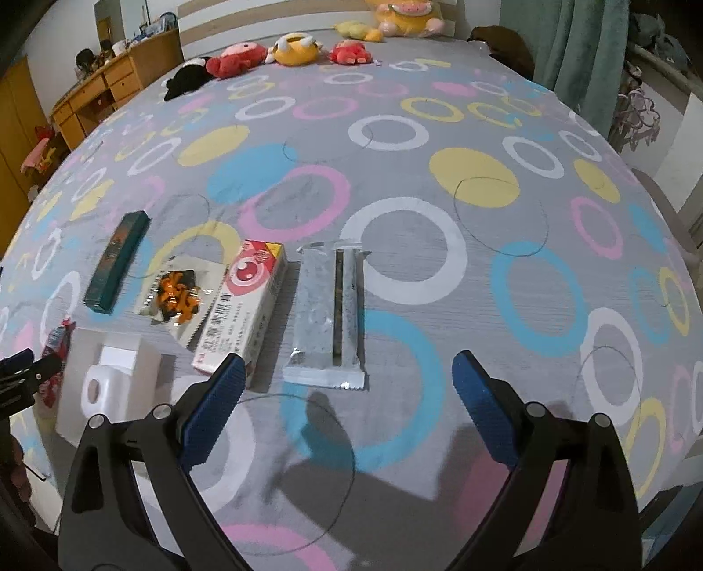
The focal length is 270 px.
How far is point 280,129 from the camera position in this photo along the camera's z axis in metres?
0.326

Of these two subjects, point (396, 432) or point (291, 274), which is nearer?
point (396, 432)

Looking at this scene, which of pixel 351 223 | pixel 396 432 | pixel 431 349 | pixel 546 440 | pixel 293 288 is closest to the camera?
pixel 546 440

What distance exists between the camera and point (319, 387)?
0.155 meters

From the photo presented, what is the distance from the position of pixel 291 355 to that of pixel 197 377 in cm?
7.3

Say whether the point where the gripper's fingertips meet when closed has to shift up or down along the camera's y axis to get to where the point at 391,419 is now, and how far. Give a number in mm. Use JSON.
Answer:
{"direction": "down", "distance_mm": 43}

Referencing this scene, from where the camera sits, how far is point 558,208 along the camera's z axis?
236mm

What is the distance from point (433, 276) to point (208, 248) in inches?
7.53

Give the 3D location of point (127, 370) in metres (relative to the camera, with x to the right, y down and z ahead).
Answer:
(-0.181, 0.070, 0.153)

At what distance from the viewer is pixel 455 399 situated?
14.7 cm

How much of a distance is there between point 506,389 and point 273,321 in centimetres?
14.9

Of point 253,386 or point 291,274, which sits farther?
point 291,274

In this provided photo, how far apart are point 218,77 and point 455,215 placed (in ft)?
2.733

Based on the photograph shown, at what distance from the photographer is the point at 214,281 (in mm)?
195

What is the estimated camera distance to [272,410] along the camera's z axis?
0.479 ft

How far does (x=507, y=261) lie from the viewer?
200 mm

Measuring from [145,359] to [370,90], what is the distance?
522 mm

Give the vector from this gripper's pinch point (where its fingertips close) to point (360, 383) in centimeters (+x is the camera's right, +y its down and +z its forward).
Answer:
(0.4, 2.4, 2.4)

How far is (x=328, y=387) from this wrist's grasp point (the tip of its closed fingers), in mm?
39

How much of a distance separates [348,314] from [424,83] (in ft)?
1.800

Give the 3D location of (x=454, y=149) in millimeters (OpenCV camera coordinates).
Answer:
(127, -164, 290)

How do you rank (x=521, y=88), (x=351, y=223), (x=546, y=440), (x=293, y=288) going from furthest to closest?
(x=521, y=88)
(x=351, y=223)
(x=293, y=288)
(x=546, y=440)

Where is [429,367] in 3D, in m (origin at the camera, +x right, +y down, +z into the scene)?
(0.049, 0.053, 0.159)

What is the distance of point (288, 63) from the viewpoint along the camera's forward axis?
0.556 m

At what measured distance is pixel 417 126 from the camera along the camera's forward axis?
322mm

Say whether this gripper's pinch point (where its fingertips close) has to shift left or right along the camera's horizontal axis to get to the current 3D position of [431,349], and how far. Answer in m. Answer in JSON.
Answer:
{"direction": "right", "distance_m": 0.050}

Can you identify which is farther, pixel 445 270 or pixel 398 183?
pixel 398 183
